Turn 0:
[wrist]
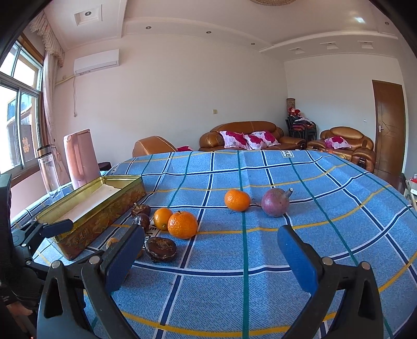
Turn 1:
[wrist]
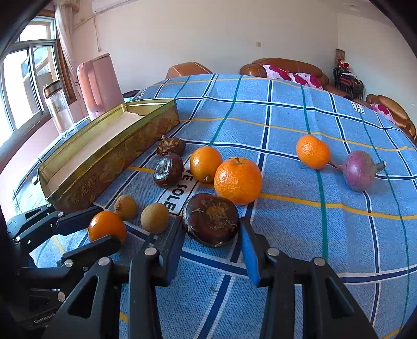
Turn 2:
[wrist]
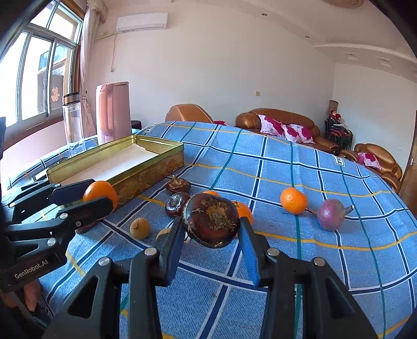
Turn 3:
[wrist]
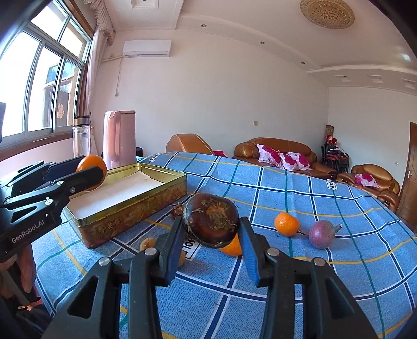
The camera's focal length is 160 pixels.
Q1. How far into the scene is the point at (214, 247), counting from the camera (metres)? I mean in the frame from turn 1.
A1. 0.10 metres, roughly.

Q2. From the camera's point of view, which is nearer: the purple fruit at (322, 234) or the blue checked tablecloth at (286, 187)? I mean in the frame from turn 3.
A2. Looks like the purple fruit.

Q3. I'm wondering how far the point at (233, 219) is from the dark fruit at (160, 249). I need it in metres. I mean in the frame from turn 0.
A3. Around 0.14 metres.

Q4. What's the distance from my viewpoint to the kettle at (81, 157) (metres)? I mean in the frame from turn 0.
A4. About 0.43 metres from the camera.

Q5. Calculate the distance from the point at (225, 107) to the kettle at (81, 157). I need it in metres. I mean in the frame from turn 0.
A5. Best guess: 2.98 metres.

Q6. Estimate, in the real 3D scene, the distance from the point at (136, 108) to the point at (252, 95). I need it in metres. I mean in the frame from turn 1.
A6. 0.28 metres or so.

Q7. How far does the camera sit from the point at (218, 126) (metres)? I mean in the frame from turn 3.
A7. It's about 2.67 metres away.

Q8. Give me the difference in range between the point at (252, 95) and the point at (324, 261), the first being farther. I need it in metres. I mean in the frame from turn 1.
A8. I'd say 0.25 metres.

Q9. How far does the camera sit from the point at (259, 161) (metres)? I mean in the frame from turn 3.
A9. I'd say 2.39 metres.

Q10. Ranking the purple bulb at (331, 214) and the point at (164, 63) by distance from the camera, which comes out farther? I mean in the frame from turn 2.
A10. The point at (164, 63) is the farther one.

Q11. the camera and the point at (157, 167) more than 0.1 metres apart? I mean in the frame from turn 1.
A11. yep

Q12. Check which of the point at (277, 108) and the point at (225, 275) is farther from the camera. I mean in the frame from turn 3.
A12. That would be the point at (277, 108).

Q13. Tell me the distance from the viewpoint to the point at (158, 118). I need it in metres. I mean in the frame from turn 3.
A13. Close to 2.34 metres.

